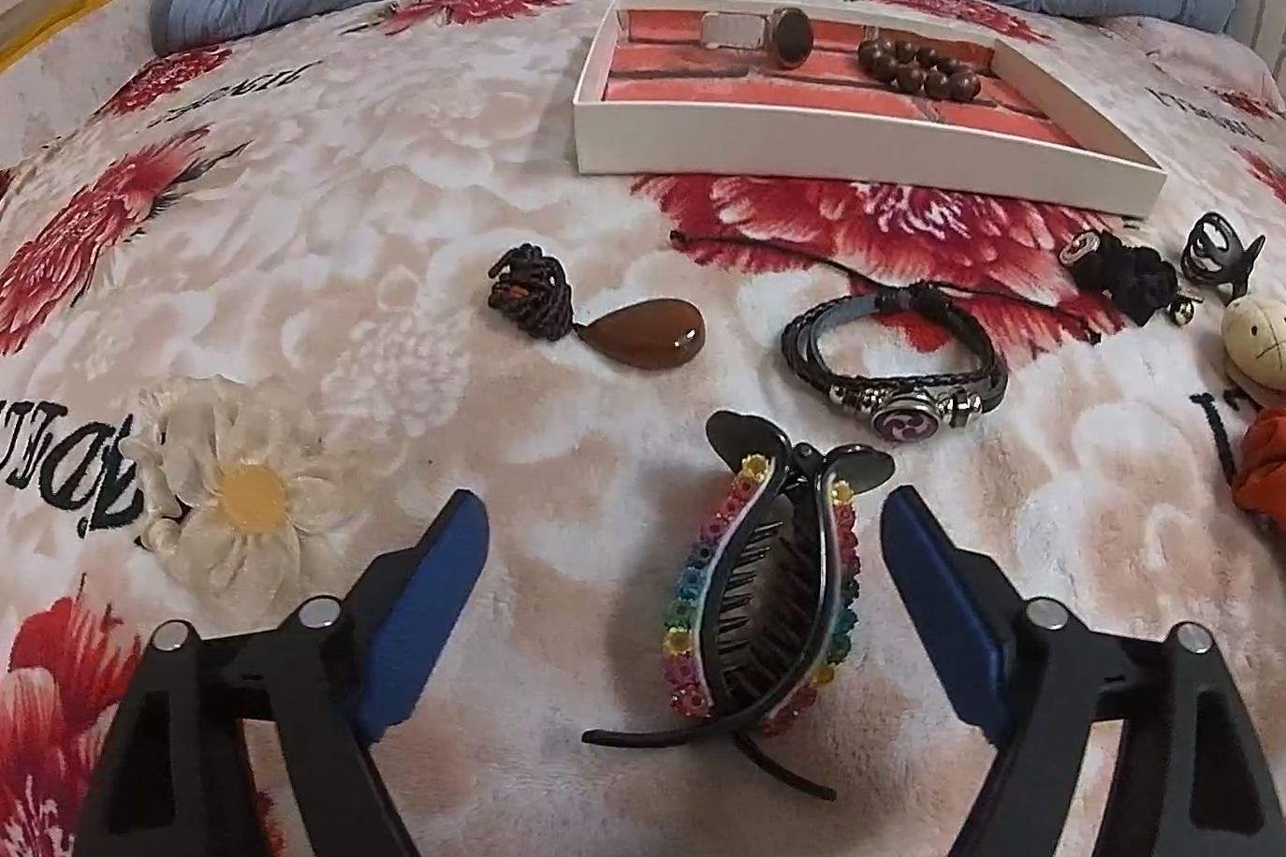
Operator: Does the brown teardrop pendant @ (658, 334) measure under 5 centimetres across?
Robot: yes
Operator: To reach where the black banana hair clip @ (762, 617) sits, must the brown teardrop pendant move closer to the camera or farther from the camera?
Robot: closer
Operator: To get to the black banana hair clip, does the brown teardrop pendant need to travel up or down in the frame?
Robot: down
